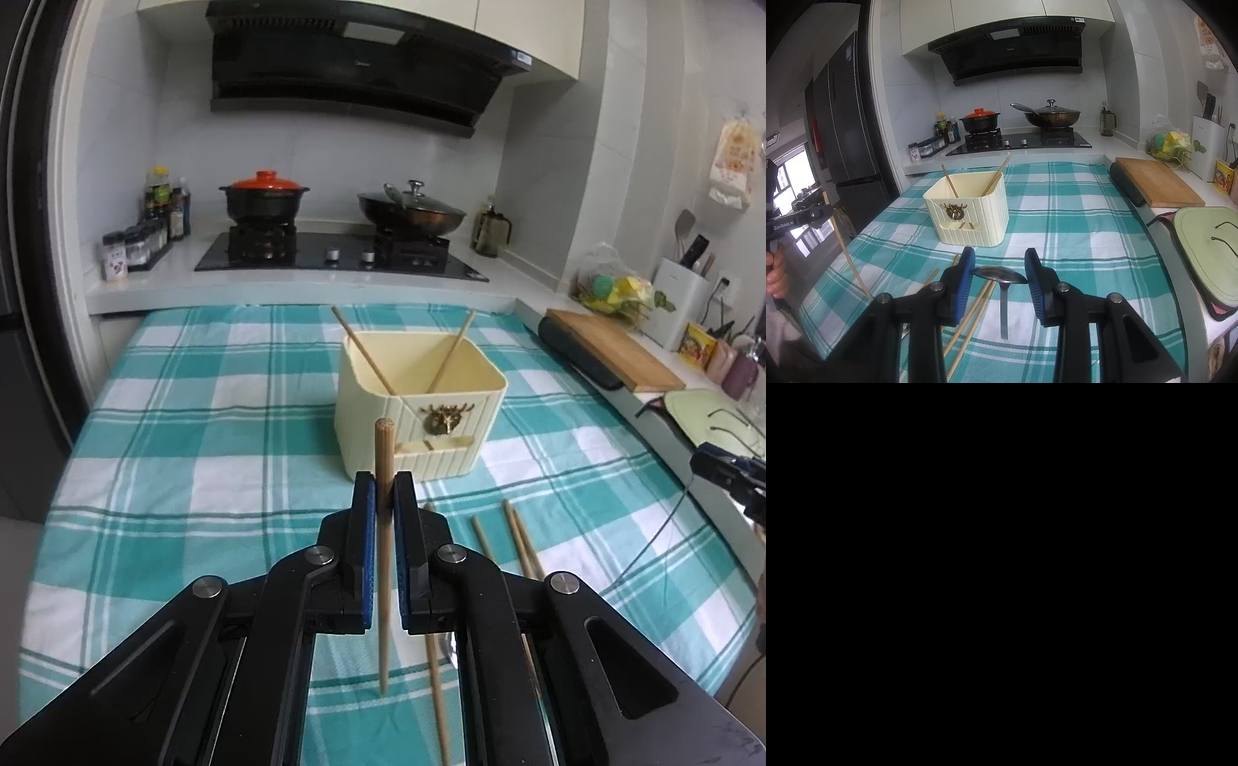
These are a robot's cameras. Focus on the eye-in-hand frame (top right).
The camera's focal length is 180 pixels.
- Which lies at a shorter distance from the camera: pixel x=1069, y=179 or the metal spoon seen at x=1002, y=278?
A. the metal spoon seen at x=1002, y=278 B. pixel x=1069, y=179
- A
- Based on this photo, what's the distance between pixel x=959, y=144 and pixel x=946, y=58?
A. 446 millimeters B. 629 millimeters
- B
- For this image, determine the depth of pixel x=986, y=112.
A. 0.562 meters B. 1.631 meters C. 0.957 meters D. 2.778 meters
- C
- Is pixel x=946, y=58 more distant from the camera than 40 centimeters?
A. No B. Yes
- B
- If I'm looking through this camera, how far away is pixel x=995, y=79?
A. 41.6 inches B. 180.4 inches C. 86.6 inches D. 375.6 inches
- A
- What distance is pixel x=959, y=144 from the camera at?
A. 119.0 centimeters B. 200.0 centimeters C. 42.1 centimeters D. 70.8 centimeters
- A
